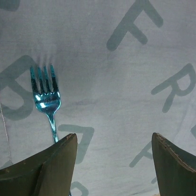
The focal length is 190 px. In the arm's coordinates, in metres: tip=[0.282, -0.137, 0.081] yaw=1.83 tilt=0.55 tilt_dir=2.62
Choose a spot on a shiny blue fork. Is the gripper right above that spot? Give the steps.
Shiny blue fork: at (46, 92)
Where the gripper would land: (91, 106)
Error right in the image ~ -0.042 m
Error up in the image ~ 0.024 m
Image right, in the arm's axes = (cos(yaw), sin(yaw)) = (cos(1.83), sin(1.83)) = (-0.256, 0.967)
Image up, in the arm's axes = (-sin(yaw), cos(yaw)) = (-0.967, -0.256)
Move = error right * image right + error up * image up = -0.042 * (-0.256, 0.967) + 0.024 * (-0.967, -0.256) = (-0.012, -0.047) m
New position = tip + move = (0.282, -0.137) + (-0.012, -0.047) = (0.270, -0.184) m
Length of the move = sqrt((-0.012)**2 + (-0.047)**2) = 0.049 m
Lined up (within 0.02 m)? 0.049 >= 0.02, so no
